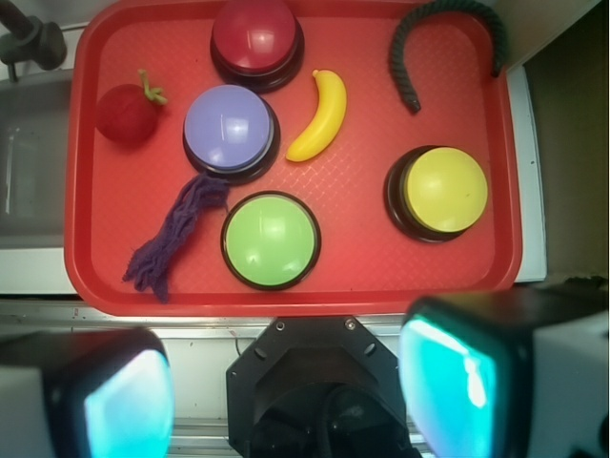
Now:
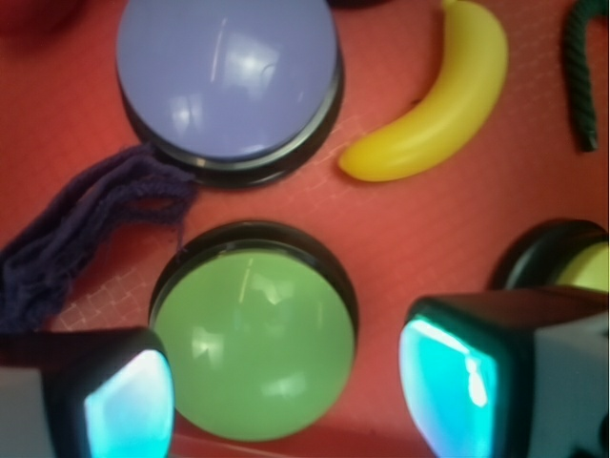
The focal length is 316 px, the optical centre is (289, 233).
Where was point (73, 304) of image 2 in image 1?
[184, 257]
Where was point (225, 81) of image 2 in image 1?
[229, 137]
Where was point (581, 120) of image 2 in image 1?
[406, 98]
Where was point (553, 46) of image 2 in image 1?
[381, 67]
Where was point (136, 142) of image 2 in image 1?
[198, 173]
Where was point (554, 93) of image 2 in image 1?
[388, 90]
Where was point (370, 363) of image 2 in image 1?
[334, 249]
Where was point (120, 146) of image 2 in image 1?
[191, 177]
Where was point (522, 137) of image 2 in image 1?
[376, 118]
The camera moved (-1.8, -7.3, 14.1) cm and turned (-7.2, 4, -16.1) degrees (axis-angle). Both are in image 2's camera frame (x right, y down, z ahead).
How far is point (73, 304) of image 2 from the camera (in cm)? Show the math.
Same point in image 1: (184, 257)
Lens distortion: too large to triangulate
Estimated depth ≈ 13.0 cm
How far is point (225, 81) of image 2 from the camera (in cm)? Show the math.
Same point in image 1: (229, 137)
Lens distortion: small
Corrected for the turn = (229, 137) rotated by (7.2, -4, 16.1) degrees = (239, 73)
Shift in x = 239 − 225 = 14 px
Pixels from centre = 239 − 289 = -50 px
Depth = (focal length × move right − pixels from centre × move ahead) / shift = (316 × (-1.8) − (-50) × 14.1) / 14 = (-568.8 − (-705)) / 14 = 136.2 / 14 = 9.7 cm
